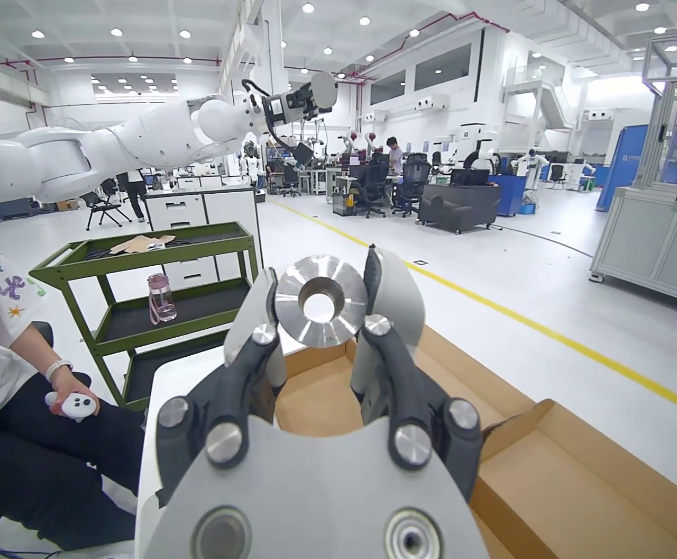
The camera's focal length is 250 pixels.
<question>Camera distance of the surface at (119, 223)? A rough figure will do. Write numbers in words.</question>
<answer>Four hundred seventeen centimetres</answer>
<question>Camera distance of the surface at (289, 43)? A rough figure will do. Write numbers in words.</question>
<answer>Five hundred forty-seven centimetres</answer>
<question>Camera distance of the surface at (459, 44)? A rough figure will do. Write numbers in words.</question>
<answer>Five hundred twenty-one centimetres</answer>
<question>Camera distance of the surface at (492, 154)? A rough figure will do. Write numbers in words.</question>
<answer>Three hundred fifteen centimetres</answer>
